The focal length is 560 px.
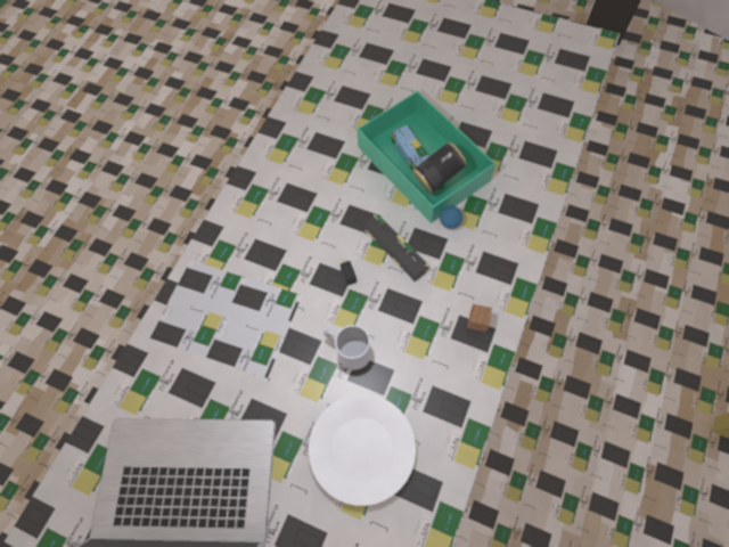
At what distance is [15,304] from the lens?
91.41 inches

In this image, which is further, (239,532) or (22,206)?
(22,206)

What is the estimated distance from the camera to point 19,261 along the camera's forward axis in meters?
2.41

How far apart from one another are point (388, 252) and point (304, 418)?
16.91 inches

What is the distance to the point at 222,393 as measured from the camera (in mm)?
1220

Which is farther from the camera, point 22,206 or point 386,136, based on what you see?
point 22,206

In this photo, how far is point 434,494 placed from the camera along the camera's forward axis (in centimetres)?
111.9

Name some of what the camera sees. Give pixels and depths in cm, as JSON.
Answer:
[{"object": "can", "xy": [440, 168], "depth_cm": 130.8}, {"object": "plate", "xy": [361, 449], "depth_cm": 115.6}, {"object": "laptop", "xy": [185, 483], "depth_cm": 113.3}, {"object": "mug", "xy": [351, 345], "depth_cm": 125.0}]

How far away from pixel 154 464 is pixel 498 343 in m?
0.78

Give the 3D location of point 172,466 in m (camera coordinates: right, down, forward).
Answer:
(-0.396, 0.398, 1.148)

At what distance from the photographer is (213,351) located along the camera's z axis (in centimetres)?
126.1

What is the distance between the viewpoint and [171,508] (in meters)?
1.11

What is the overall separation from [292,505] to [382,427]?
237 millimetres

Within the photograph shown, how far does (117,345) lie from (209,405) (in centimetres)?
120.9

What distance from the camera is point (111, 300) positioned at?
7.593 ft

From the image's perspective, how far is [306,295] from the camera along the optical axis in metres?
1.31

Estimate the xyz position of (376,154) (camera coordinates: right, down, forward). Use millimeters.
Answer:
(30, -301, 1407)

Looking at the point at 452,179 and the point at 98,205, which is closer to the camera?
the point at 452,179
